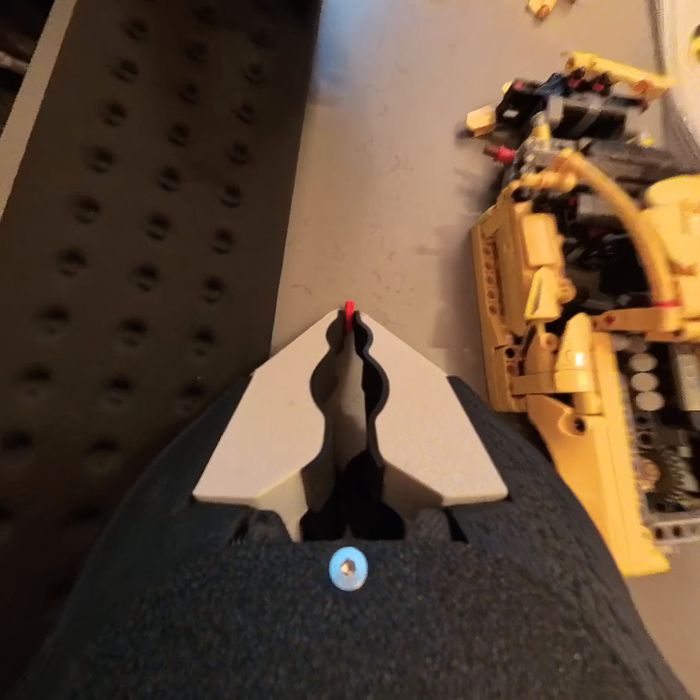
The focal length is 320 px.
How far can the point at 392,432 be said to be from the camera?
78 millimetres

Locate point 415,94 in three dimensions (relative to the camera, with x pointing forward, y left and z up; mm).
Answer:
(188, -39, 151)

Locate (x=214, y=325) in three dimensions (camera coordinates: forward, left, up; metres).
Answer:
(0.128, 0.054, 0.010)

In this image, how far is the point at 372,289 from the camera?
16.3 cm

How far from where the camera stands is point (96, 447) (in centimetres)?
11.1

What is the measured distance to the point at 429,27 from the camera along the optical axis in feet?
0.65

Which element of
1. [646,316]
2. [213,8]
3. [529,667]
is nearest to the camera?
[529,667]

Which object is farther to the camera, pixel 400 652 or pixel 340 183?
pixel 340 183

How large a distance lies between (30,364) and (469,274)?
191 millimetres

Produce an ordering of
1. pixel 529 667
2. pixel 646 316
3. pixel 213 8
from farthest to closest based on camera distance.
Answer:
pixel 213 8 → pixel 646 316 → pixel 529 667

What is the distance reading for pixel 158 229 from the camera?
0.418 ft

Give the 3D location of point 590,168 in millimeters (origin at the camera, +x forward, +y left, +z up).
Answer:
(128, -97, 74)

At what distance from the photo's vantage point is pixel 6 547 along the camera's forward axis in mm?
101

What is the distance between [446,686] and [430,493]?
28 mm

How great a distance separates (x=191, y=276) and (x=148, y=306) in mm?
19

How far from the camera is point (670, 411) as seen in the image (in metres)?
0.13

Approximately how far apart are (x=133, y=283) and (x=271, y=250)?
56 millimetres

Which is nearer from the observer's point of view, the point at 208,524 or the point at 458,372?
the point at 208,524

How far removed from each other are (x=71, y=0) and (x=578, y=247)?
0.28 m

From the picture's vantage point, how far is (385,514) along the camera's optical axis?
123mm

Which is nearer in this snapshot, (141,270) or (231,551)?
(231,551)

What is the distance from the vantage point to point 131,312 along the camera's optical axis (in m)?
0.12
